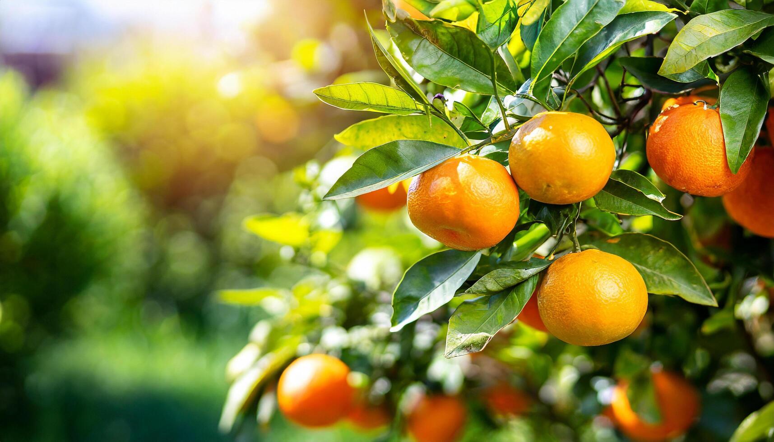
Prompt: narrower than 10 cm, the orange fruit at pixel <464, 203>?
Response: Yes.

Prompt: What's the real length of the green leaf at pixel <389, 166>, longest dimension?
Response: 7.6 cm.

Prompt: What is the Euclidean distance between the green leaf at pixel <389, 166> and the orange fruit at pixel <464, 203>?
Response: 4.9 cm.

Prompt: Need depth of the orange fruit at pixel <464, 203> from the camera.
Response: 37.6 cm.

